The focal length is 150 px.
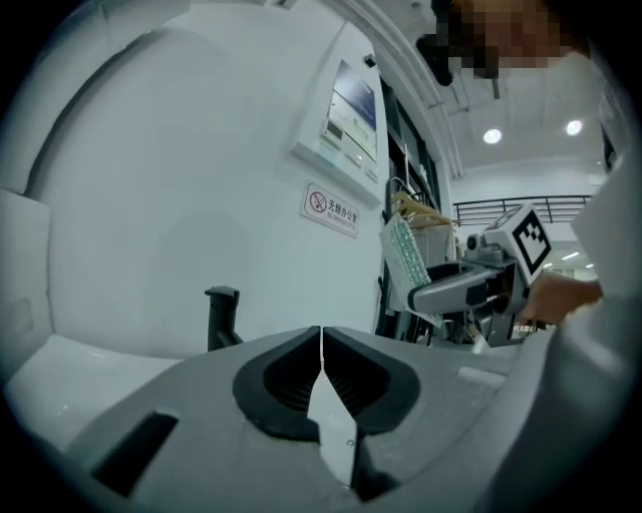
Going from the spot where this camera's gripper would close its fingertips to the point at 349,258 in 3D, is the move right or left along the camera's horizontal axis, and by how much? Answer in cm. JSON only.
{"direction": "right", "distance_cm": 9.4}

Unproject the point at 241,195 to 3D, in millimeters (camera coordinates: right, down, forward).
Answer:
(-181, -131, 310)

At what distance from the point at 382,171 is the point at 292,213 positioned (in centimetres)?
54.2

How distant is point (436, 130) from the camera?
9.010 feet

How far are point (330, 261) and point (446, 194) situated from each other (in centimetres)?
516.2

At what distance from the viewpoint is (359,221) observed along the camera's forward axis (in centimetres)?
57.8

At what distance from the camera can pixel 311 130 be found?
0.377 meters

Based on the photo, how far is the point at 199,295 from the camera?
9.76 inches

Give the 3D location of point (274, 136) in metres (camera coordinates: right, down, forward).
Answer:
(-0.129, -0.324, 0.351)

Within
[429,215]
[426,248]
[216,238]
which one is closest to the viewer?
[216,238]

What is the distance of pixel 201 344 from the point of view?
0.238m

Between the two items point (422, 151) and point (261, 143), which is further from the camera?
point (422, 151)

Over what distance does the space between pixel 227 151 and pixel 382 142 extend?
0.778 meters

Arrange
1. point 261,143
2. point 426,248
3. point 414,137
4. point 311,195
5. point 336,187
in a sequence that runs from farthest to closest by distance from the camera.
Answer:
point 414,137 → point 426,248 → point 336,187 → point 311,195 → point 261,143

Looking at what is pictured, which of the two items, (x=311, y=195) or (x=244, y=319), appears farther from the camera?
(x=311, y=195)

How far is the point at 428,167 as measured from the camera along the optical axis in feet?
10.050

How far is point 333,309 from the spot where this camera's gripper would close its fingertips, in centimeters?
38.6

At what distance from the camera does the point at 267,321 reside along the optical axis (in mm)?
341

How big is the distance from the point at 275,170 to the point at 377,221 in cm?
47.8

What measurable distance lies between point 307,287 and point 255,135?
434 mm

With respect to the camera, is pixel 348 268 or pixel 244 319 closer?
pixel 244 319

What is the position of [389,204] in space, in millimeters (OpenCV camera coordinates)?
(321, -226, 655)

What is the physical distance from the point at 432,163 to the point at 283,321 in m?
5.844

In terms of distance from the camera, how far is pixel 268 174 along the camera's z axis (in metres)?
0.350

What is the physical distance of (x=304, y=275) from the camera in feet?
1.363

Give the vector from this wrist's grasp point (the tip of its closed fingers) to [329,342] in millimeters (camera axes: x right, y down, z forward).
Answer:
(-2, 6, -17)

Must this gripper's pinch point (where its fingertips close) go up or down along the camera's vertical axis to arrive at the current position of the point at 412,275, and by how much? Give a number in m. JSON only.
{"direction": "up", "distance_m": 0.031}
